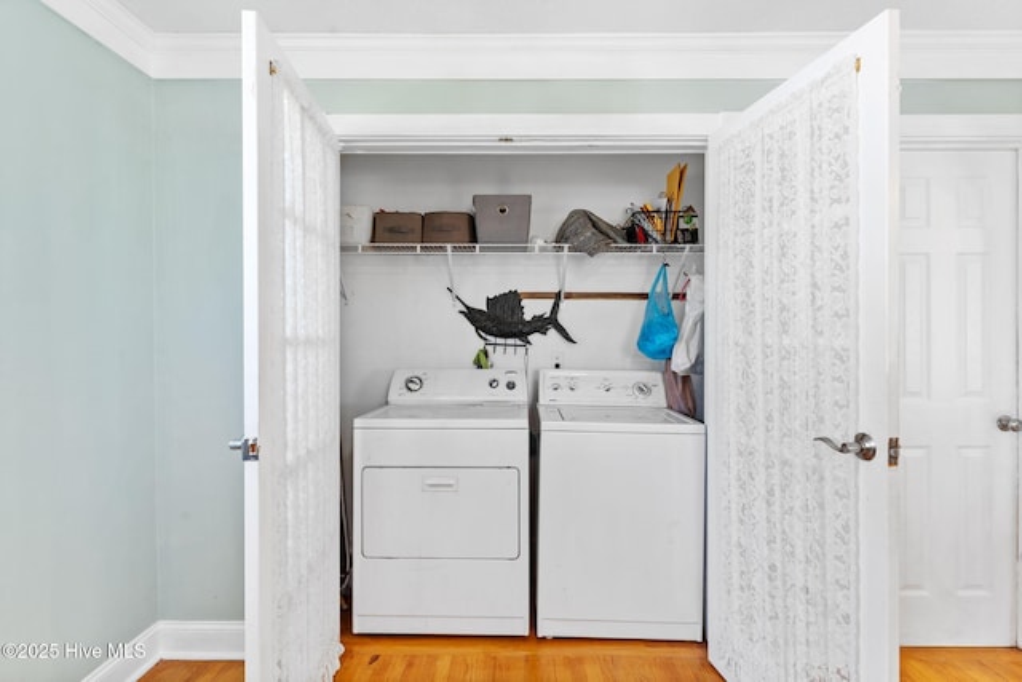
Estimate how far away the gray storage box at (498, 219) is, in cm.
278.0
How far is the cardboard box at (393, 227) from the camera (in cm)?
282.2
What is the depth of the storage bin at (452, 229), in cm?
281.4
